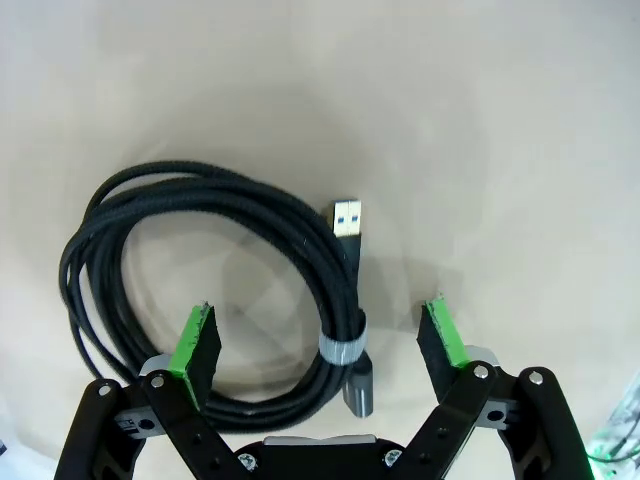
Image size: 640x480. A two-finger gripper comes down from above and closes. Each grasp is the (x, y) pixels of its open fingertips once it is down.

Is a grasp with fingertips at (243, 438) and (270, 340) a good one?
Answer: Yes

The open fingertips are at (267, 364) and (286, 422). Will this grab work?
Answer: Yes

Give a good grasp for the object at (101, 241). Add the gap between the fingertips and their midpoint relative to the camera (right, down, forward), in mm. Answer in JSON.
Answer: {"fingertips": [[284, 347], [393, 398]], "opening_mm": 59, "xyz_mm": [10, 58, 156]}

